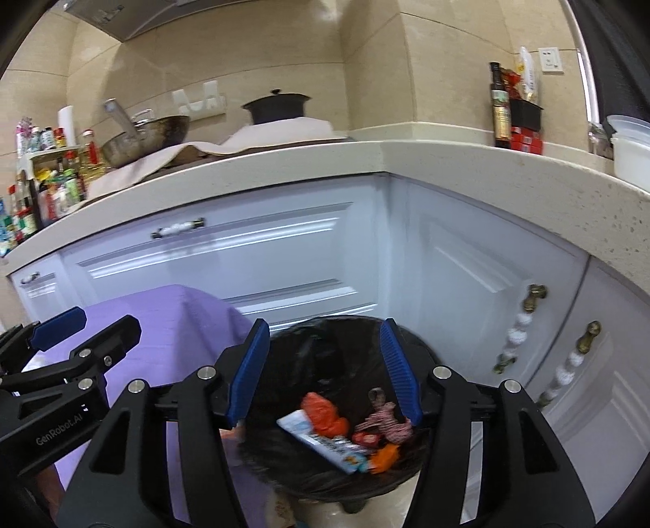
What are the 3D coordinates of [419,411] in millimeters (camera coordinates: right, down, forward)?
(29, 46, 64)

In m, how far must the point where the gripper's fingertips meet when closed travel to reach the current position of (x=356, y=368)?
0.296

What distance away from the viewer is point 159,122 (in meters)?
0.481

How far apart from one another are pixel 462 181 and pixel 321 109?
2.741 ft

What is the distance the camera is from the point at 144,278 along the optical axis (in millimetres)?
444

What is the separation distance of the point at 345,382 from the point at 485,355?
0.239 meters

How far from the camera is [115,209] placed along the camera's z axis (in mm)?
352

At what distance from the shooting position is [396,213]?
0.487m

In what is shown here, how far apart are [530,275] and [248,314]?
531 millimetres

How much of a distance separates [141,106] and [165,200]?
776 mm

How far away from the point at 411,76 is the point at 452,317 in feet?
1.753

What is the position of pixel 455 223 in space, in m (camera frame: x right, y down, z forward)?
(0.179, -0.053, 0.312)

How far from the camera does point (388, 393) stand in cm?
33.2

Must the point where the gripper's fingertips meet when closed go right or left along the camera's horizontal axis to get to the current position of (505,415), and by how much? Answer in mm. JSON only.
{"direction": "right", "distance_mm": 53}

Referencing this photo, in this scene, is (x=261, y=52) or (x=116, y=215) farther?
(x=261, y=52)

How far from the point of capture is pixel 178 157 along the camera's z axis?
413mm

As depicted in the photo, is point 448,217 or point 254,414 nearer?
point 254,414

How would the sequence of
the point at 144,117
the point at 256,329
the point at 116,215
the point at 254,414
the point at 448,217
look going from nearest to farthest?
1. the point at 256,329
2. the point at 254,414
3. the point at 448,217
4. the point at 116,215
5. the point at 144,117

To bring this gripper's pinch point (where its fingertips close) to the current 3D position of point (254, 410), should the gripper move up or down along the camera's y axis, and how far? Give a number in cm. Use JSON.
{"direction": "down", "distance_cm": 17.0}

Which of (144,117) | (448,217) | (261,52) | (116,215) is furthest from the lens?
(261,52)

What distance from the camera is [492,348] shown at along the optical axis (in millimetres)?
258

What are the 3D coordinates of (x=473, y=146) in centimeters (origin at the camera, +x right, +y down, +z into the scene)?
(15.4, -12.0, 20.7)

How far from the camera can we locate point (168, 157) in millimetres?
406

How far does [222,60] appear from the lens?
687 millimetres

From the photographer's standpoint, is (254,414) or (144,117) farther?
(144,117)

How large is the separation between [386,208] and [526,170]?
358 millimetres

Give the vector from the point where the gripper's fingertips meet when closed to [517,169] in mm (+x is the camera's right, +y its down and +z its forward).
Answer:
(167, -117, 32)
